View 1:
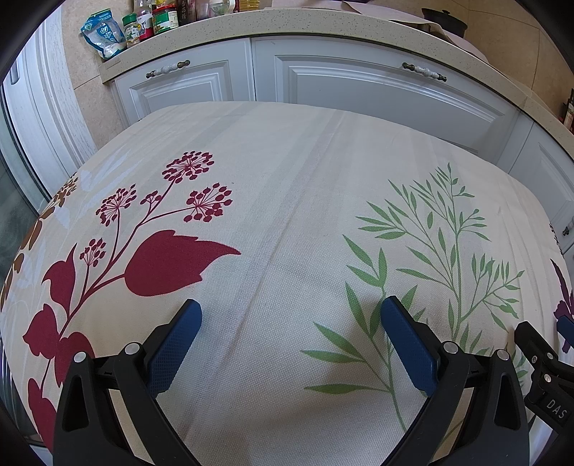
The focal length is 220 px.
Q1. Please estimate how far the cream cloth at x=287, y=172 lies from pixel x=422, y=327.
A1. About 15.0 centimetres

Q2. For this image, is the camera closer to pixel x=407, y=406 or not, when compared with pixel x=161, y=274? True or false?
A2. True

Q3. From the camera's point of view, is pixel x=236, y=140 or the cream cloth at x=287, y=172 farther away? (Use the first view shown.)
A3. Pixel x=236, y=140

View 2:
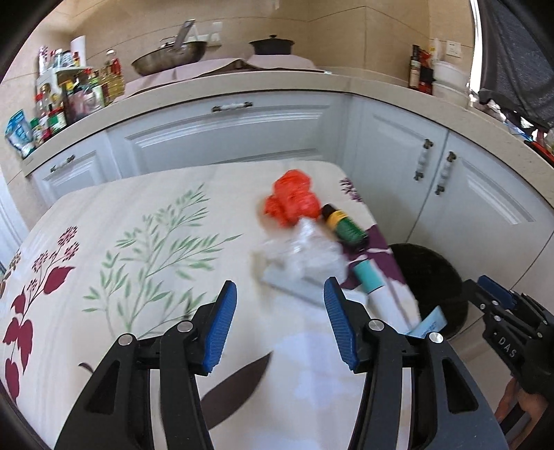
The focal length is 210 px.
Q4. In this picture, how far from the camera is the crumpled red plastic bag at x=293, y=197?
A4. About 22.3 centimetres

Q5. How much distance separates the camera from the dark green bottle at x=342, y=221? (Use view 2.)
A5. About 22.1 centimetres

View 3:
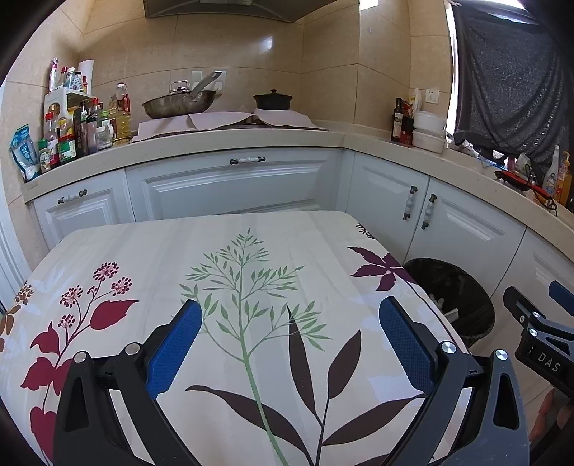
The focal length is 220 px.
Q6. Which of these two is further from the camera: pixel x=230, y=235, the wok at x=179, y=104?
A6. The wok at x=179, y=104

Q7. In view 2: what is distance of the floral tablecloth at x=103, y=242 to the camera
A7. About 22.4 centimetres

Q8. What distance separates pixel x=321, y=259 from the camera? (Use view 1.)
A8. About 12.7 centimetres

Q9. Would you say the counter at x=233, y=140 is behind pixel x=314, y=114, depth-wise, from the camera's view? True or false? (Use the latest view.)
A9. False

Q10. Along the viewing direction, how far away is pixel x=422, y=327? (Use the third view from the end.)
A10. About 7.4 centimetres

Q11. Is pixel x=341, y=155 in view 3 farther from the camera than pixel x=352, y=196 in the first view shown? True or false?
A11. True

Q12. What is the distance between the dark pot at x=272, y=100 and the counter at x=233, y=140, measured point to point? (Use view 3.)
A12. About 40.7 centimetres

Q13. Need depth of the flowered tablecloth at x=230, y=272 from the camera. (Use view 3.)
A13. About 30.8 centimetres

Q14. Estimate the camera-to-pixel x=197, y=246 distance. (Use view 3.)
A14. About 36.1 centimetres

